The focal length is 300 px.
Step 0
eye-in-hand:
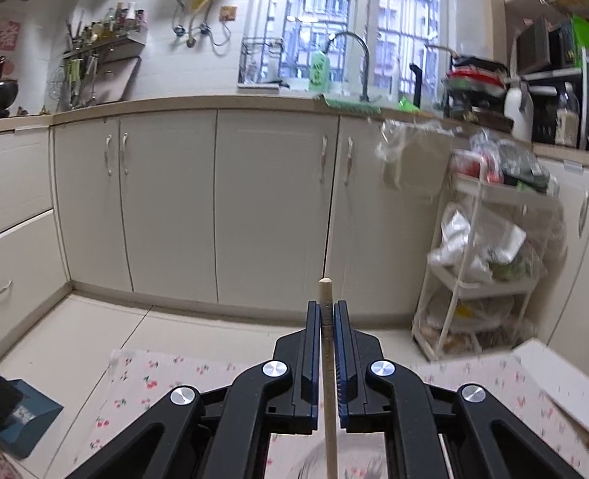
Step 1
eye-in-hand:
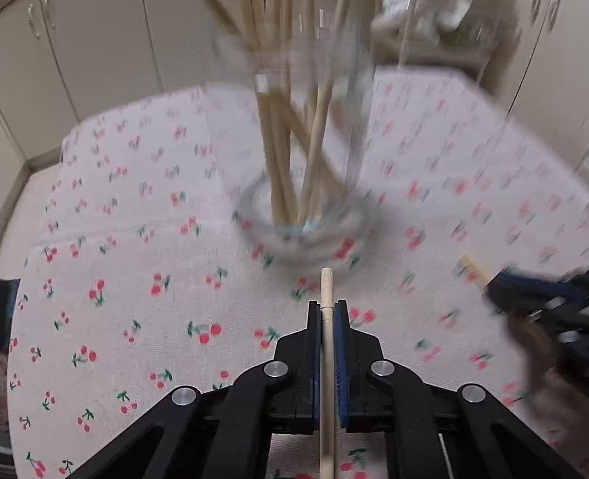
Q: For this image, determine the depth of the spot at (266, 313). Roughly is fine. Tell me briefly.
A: The spot at (266, 313) appears at a camera distance of 152mm.
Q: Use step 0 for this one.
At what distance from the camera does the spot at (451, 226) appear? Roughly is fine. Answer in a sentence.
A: The range from the camera to the spot at (451, 226) is 747mm.
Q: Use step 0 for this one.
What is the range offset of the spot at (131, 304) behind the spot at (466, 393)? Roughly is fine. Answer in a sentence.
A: The depth offset of the spot at (131, 304) relative to the spot at (466, 393) is 997mm.
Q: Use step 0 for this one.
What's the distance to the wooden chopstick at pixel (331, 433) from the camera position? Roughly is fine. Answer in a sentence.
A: The distance between the lens and the wooden chopstick at pixel (331, 433) is 113mm.
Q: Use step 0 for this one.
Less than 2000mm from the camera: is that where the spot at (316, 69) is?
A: Yes
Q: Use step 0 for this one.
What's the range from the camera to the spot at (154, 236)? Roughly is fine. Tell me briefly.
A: Measured from the camera, the spot at (154, 236) is 936mm away.
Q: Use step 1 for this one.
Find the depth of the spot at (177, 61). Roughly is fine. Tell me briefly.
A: The depth at the spot at (177, 61) is 762mm.
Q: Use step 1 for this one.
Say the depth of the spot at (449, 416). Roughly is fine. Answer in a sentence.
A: By my estimate, the spot at (449, 416) is 59mm from the camera.
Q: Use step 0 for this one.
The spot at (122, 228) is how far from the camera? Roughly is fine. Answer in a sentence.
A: The picture puts the spot at (122, 228) at a depth of 932mm.
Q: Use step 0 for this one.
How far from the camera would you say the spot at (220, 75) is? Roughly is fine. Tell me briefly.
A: The depth of the spot at (220, 75) is 1225mm.
